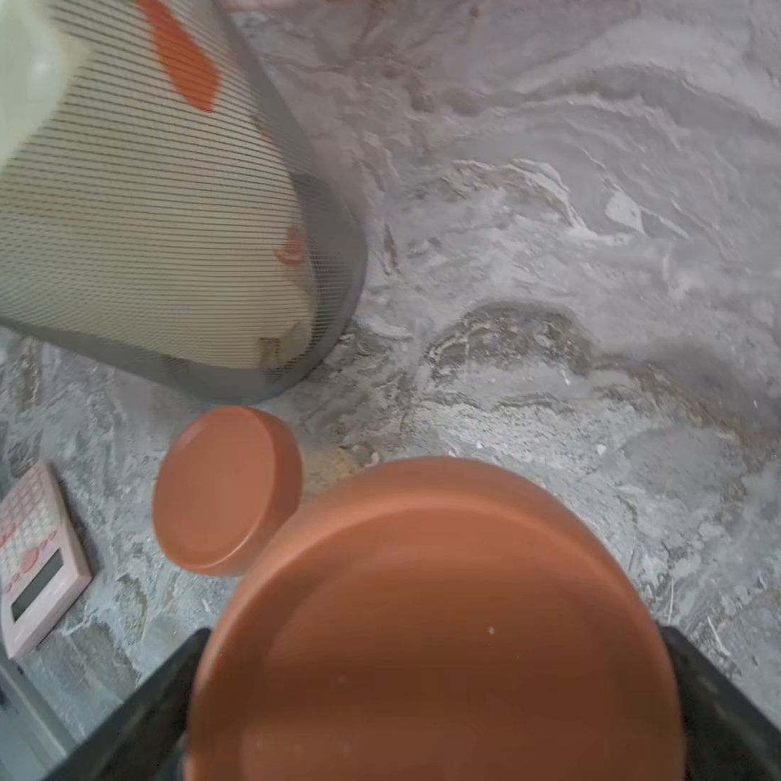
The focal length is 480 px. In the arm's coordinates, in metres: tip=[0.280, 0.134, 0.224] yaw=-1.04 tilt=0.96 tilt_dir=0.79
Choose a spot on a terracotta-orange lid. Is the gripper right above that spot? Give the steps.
Terracotta-orange lid: at (434, 672)
Where the gripper would land: (442, 657)
Offset right in the picture ≈ 0.005 m
Offset up in the picture ≈ -0.002 m
Picture right, in the arm's axes = (cos(yaw), sin(yaw)) = (cos(-1.04), sin(-1.04)) = (0.506, -0.862)
Picture up, in the arm's axes = (-sin(yaw), cos(yaw)) = (0.862, 0.506)
Move = offset right * picture right + offset up * picture up = 0.005 * (0.506, -0.862) + (-0.002) * (0.862, 0.506) = (0.001, -0.005) m
Target = tip + move = (0.280, 0.134) + (0.001, -0.005) = (0.281, 0.129) m
Distance to move = sqrt(0.001^2 + (-0.005)^2) = 0.005 m
Lined up (within 0.02 m)? 0.005 < 0.02, so yes
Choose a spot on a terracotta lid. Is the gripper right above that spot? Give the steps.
Terracotta lid: at (225, 486)
Where the gripper would land: (442, 657)
Offset right in the picture ≈ -0.152 m
Offset up in the picture ≈ 0.066 m
Picture right, in the arm's axes = (cos(yaw), sin(yaw)) = (cos(-1.04), sin(-1.04)) = (0.506, -0.862)
Picture up, in the arm's axes = (-sin(yaw), cos(yaw)) = (0.862, 0.506)
Move = offset right * picture right + offset up * picture up = -0.152 * (0.506, -0.862) + 0.066 * (0.862, 0.506) = (-0.020, 0.164) m
Target = tip + move = (0.280, 0.134) + (-0.020, 0.164) = (0.260, 0.298) m
Distance to move = sqrt((-0.020)^2 + 0.164^2) = 0.165 m
Lined up (within 0.02 m)? 0.165 >= 0.02, so no
